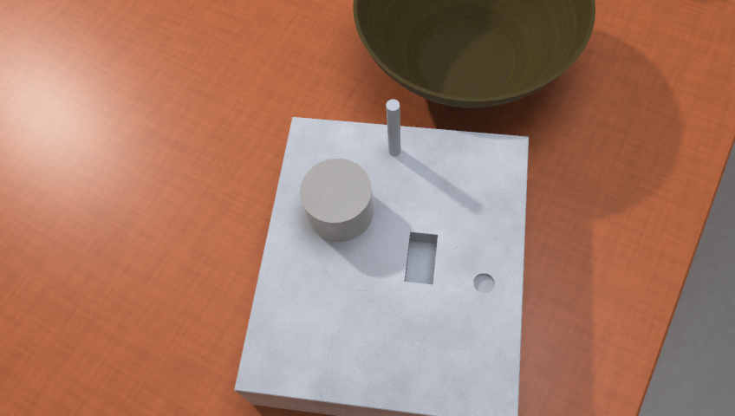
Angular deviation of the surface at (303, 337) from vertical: 90°
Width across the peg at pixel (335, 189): 45 millimeters
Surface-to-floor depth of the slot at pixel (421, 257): 16 millimeters
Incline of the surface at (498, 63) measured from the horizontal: 0°
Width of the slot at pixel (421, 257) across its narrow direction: 18 millimeters
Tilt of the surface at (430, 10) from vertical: 40°
